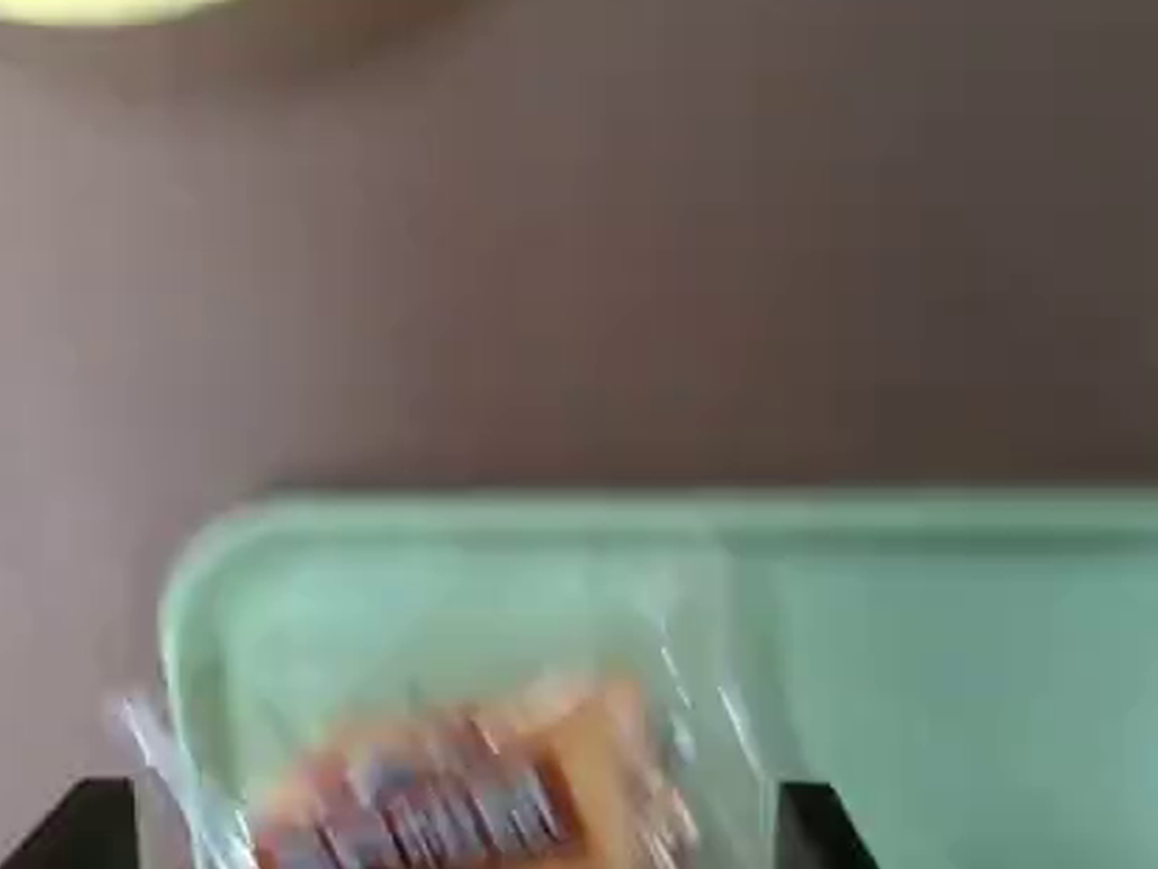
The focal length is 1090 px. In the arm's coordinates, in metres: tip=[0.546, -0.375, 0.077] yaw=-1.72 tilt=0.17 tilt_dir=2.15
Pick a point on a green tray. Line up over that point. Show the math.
Green tray: pixel (1106, 721)
Going straight down, the gripper lands at: (534, 598)
Offset right in the picture ≈ 0.116 m
Offset up in the picture ≈ -0.021 m
Picture right, in the arm's axes = (cos(yaw), sin(yaw)) = (cos(-1.72), sin(-1.72)) = (-0.149, -0.989)
Picture up, in the arm's axes = (-sin(yaw), cos(yaw)) = (0.989, -0.149)
Move = offset right × picture right + offset up × picture up = 0.116 × (-0.149, -0.989) + (-0.021) × (0.989, -0.149) = (-0.038, -0.112) m
Goal = tip + move = (0.546, -0.375) + (-0.038, -0.112) = (0.508, -0.487) m
Distance to move = √((-0.038)² + (-0.112)²) = 0.118 m
Lined up before the move (within 0.02 m)? 0.118 ≥ 0.02, so no
